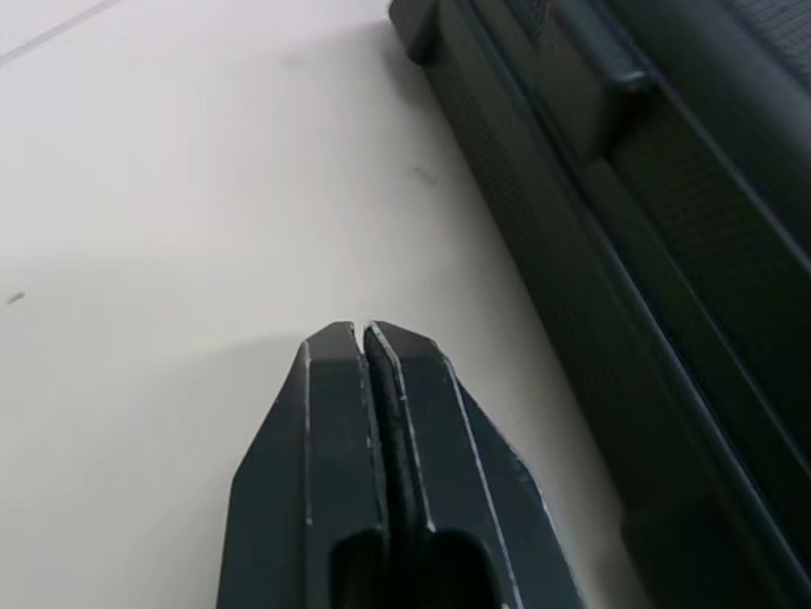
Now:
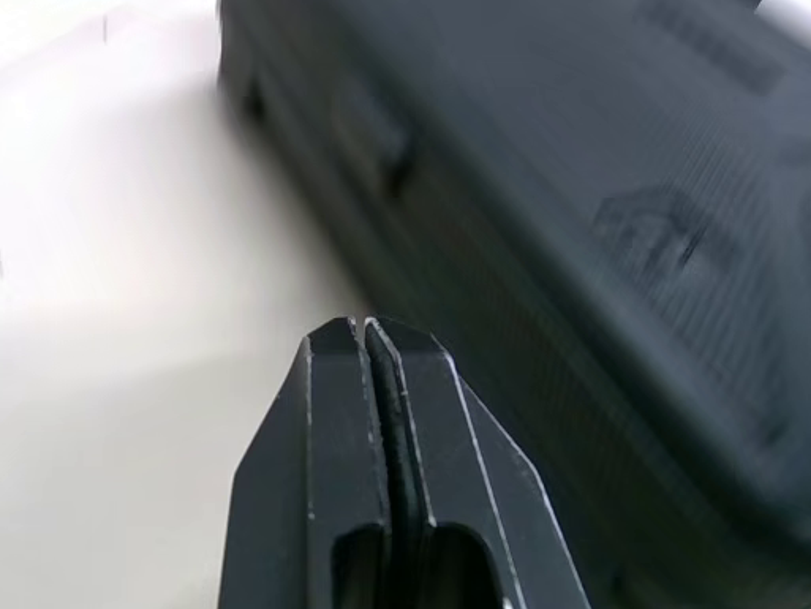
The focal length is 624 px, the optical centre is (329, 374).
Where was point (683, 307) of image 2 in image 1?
out of view
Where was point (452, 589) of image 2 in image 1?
on the gripper
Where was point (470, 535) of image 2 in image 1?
on the gripper
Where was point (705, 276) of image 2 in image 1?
out of view
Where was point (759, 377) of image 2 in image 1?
out of view
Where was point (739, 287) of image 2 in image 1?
out of view
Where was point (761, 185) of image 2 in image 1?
out of view
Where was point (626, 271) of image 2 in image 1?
out of view
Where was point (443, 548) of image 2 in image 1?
on the gripper
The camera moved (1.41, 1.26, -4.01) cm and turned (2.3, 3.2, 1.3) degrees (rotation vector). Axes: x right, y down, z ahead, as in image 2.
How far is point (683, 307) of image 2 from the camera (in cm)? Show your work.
Match in image 1: out of view, so can't triangulate
Depth by eye: about 10.3 cm
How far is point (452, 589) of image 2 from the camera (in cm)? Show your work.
Match in image 1: it moves with the camera, so can't triangulate
Depth by eye: about 5.9 cm
